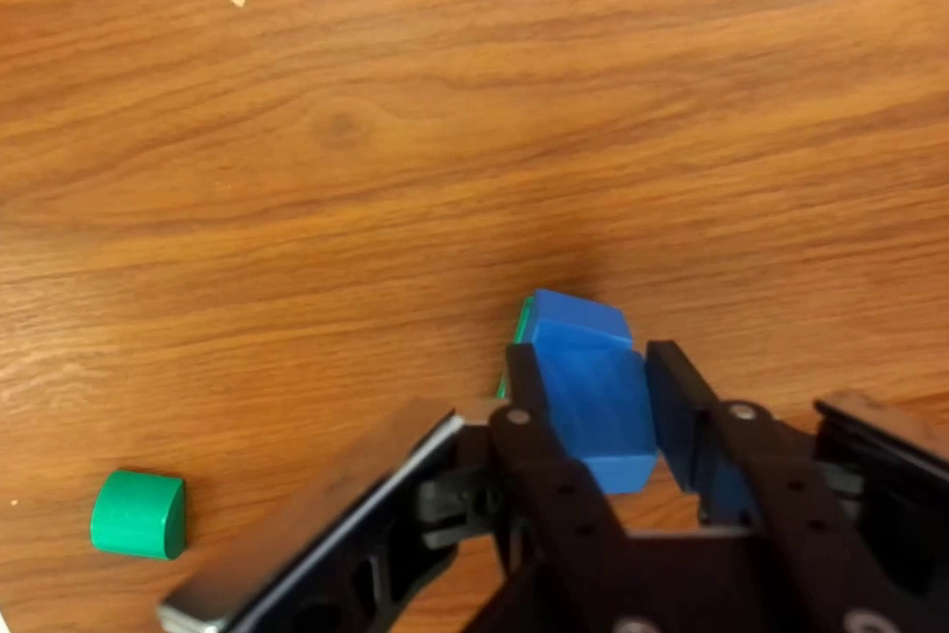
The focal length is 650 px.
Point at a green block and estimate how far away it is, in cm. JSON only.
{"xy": [139, 506], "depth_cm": 25.6}
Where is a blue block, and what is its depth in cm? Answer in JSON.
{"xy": [594, 382], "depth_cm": 17.3}
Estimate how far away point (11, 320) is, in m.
0.247
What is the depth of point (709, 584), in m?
0.085
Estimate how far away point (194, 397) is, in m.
0.251
